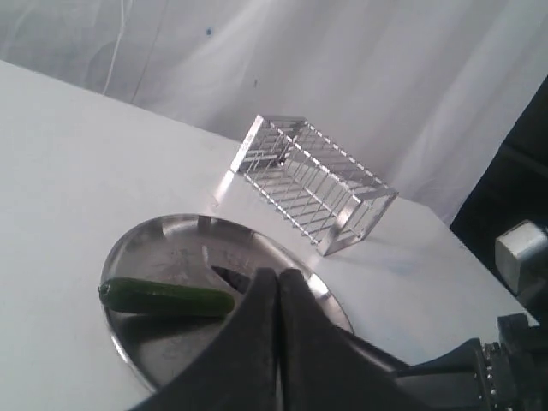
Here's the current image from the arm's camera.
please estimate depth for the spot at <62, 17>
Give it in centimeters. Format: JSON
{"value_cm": 61.3}
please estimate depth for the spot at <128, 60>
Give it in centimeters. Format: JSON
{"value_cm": 67.6}
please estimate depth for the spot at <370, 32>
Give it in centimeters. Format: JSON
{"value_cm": 77.7}
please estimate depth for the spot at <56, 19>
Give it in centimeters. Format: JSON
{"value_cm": 61.2}
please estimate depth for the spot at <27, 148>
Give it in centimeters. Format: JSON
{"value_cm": 45.2}
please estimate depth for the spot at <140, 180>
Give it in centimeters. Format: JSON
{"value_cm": 50.9}
